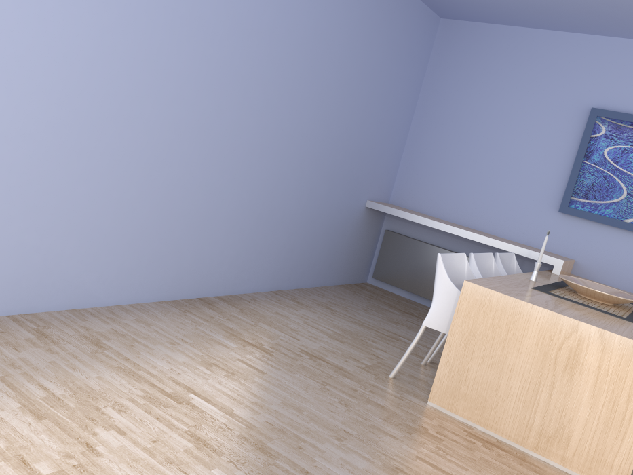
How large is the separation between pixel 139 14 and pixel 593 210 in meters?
3.82

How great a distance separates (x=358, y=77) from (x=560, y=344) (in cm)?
283

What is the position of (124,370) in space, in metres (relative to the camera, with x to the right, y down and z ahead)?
(-0.87, 0.60, 2.75)

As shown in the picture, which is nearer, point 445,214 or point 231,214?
point 231,214

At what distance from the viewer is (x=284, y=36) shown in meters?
4.05

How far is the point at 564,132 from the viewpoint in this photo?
5153 millimetres

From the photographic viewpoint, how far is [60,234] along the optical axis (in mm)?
3108

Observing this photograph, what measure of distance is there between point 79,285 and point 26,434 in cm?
133

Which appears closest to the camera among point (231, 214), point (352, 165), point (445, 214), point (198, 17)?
point (198, 17)

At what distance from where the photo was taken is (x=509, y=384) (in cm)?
307

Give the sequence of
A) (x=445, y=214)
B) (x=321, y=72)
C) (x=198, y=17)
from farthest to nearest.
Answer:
(x=445, y=214) > (x=321, y=72) > (x=198, y=17)

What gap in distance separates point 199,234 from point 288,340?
907mm

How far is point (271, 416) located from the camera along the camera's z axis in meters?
2.68

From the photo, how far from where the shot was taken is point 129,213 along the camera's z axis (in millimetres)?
3431

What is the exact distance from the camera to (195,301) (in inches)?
159

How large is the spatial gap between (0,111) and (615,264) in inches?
178

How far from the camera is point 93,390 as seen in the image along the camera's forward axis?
2491 millimetres

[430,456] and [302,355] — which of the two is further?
[302,355]

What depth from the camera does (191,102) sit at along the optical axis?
3559 mm

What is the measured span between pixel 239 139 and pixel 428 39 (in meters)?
2.63

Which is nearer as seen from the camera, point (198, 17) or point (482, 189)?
point (198, 17)

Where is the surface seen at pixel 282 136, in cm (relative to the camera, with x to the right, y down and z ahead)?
(-25, -73, 435)

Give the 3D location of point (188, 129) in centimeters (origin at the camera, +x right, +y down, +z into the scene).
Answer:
(-77, -65, 360)
